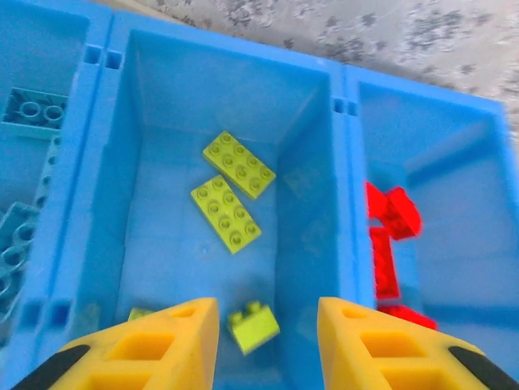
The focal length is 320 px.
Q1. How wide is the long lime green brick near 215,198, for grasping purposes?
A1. 1.2 in

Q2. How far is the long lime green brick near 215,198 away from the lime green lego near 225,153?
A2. 1.7 in

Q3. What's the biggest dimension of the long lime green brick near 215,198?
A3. 2.5 in

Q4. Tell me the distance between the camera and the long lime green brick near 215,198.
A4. 11.0 in

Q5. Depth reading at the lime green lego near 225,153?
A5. 11.4 in

